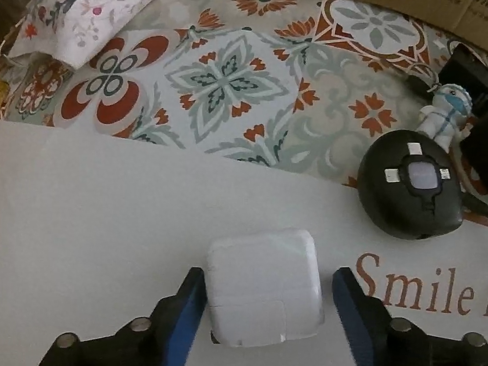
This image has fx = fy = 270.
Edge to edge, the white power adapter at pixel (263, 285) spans 4.3 cm.
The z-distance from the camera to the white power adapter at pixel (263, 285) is 9.7 cm.
